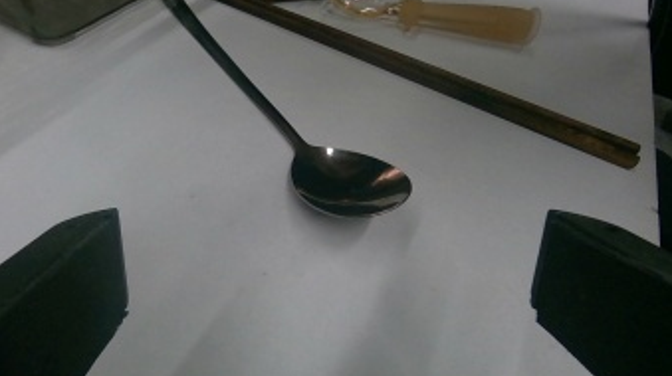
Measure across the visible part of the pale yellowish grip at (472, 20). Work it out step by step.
Actual span: about 8.2 cm
Edges: (398, 14), (538, 27)
Apparent span = sqrt((538 - 398)^2 + (27 - 14)^2) = 141 px
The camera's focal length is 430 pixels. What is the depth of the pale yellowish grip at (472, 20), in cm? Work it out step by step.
Depth = focal length * actual span / apparent span = 430 * 8.2 / 141 = 25.0 cm
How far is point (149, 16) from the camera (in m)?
0.221
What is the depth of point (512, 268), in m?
0.158
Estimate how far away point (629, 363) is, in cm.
6.6
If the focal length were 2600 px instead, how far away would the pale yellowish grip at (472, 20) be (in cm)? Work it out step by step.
Depth = focal length * actual span / apparent span = 2600 * 8.2 / 141 = 151.2 cm
